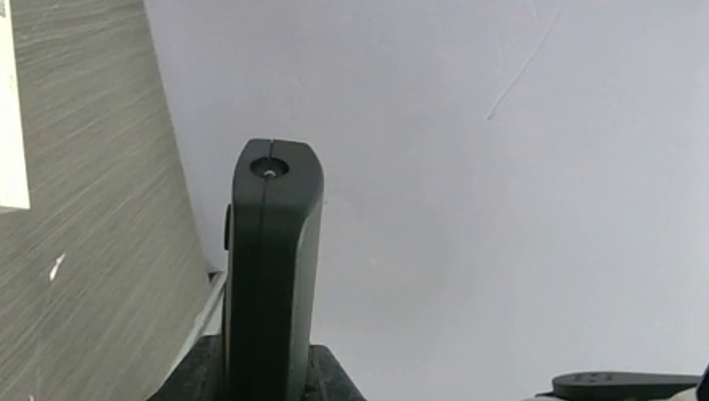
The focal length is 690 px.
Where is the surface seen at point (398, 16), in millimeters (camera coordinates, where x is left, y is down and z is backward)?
(-39, -172, -683)

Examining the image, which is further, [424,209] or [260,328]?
[424,209]

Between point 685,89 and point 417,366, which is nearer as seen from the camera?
point 685,89

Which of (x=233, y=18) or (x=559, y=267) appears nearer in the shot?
(x=233, y=18)

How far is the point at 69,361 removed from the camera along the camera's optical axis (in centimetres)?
42.0

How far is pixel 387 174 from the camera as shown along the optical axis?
2.396 feet

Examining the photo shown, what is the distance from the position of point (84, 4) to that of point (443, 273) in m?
0.451

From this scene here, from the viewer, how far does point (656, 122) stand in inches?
28.09

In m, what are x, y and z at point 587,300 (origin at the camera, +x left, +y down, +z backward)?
(-0.248, 0.110, -0.772)

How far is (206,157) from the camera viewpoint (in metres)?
0.720

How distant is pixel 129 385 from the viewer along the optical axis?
499mm

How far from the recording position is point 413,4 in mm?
680

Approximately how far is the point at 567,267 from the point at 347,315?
240 mm

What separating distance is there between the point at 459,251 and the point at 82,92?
0.427m

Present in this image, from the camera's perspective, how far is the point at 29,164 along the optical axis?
41.0cm

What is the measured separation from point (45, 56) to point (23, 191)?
0.134m

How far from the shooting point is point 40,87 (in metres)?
0.437

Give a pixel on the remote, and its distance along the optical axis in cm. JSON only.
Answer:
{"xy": [273, 247], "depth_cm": 9.0}
